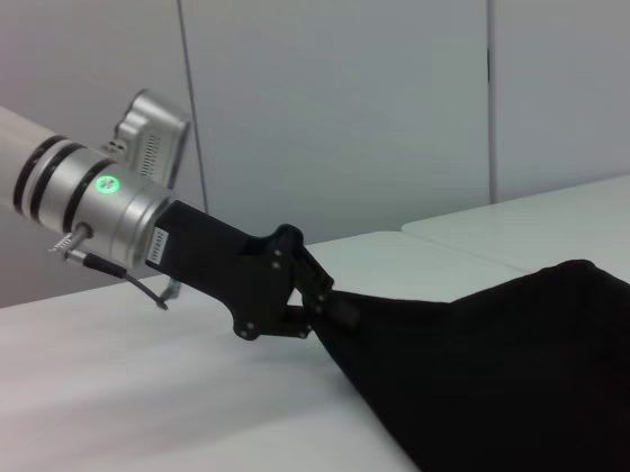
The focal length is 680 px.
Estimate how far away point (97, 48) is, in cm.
80.7
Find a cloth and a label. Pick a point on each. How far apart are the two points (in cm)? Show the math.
Cloth: pixel (554, 375), depth ~ 43.2 cm
Label: pixel (159, 242), depth ~ 43.1 cm
Offset in the image plane ~ 26.3 cm
Depth offset = 43.2 - 43.1 = 0.1 cm
Total distance = sqrt(offset in the image plane**2 + depth offset**2) = sqrt(26.3**2 + 0.1**2) = 26.3 cm
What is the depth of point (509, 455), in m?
0.353
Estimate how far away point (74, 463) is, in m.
0.379
